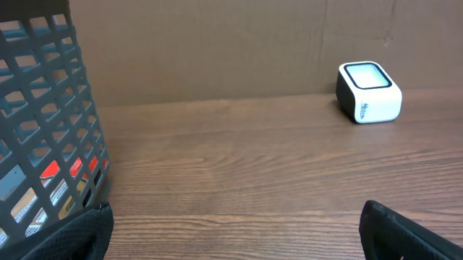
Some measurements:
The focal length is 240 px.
How far is the grey basket near 53,152 in front of your fingers, counting only the direction they point? Give it in inches. Roughly is fine.
about 4 in

For the next grasp on the grey basket near 53,152, shift left or shift right?
left

